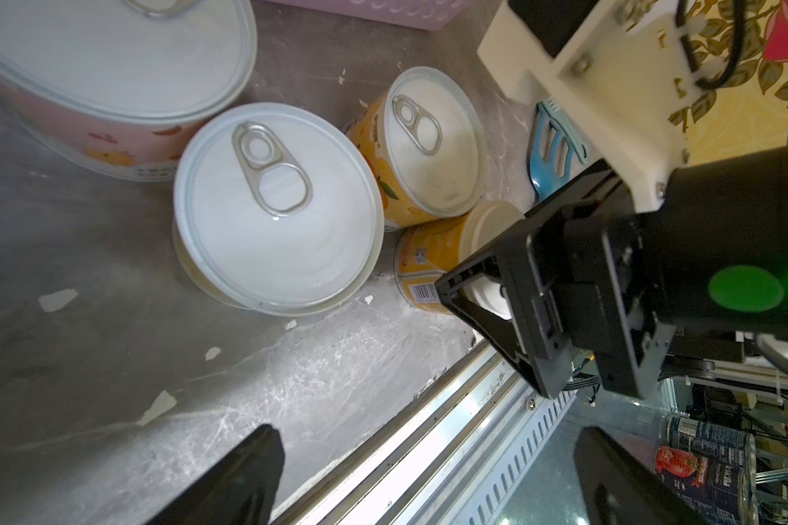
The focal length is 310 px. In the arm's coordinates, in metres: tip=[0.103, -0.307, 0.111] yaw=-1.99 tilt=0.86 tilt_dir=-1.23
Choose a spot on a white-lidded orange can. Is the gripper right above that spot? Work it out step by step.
White-lidded orange can: at (434, 258)
Spot straight below the gripper: (302, 375)
Offset right in the image ≈ 0.060 m
Offset up in the image ≈ 0.063 m
Image right, in the arm's axes = (cos(yaw), sin(yaw)) = (cos(-1.99), sin(-1.99)) = (-0.407, -0.913)
Image up, in the arm's axes = (-sin(yaw), cos(yaw)) = (0.913, -0.407)
Move = offset right × image right + offset up × image up = 0.060 × (-0.407, -0.913) + 0.063 × (0.913, -0.407) = (0.033, -0.080) m
New position = tip + move = (0.103, -0.307) + (0.033, -0.080) = (0.136, -0.387) m
Length of the move = √(0.033² + (-0.080)²) = 0.087 m
Lined up (within 0.02 m)? 0.087 ≥ 0.02, so no
